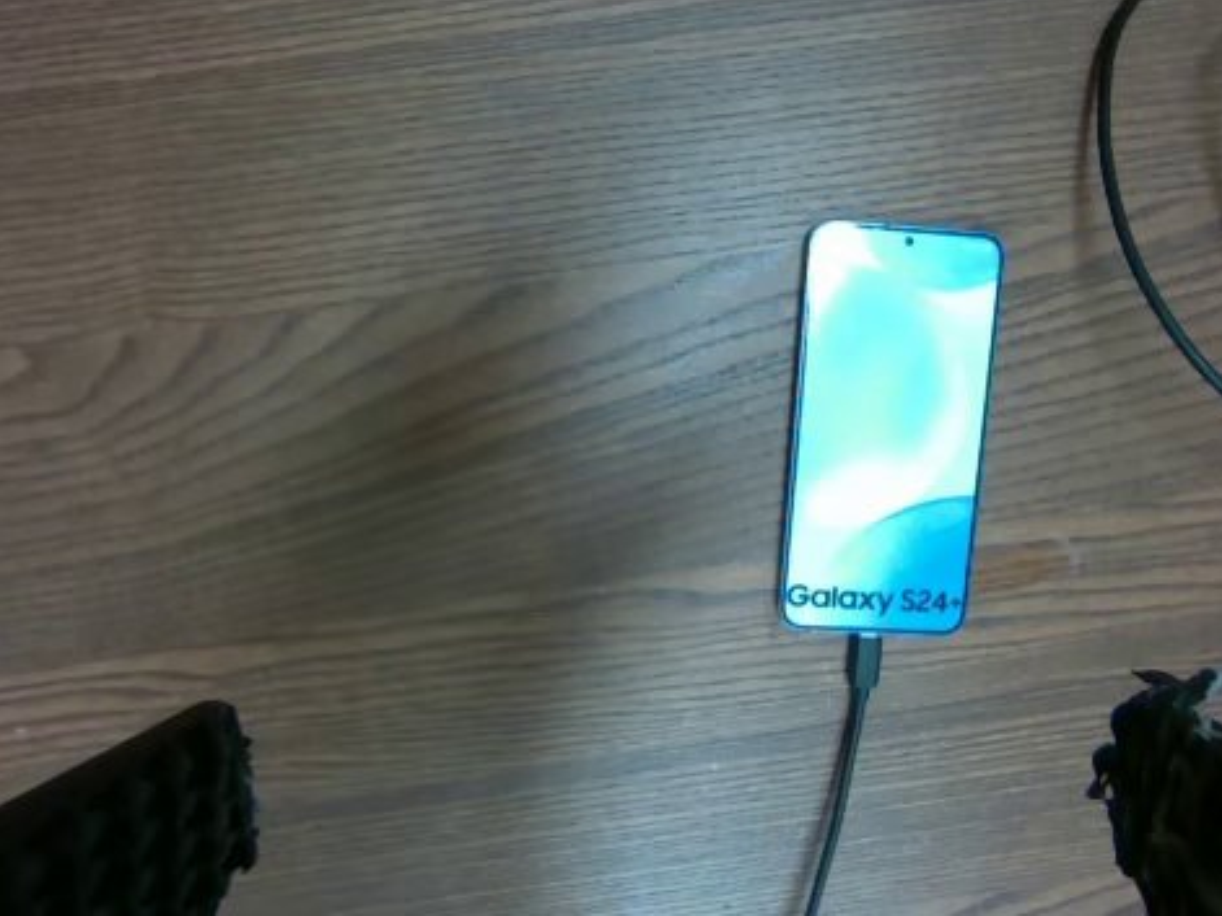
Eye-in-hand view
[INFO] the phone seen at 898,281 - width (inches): 2.9
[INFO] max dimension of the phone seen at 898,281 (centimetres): 15.7
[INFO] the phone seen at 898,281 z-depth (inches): 12.5
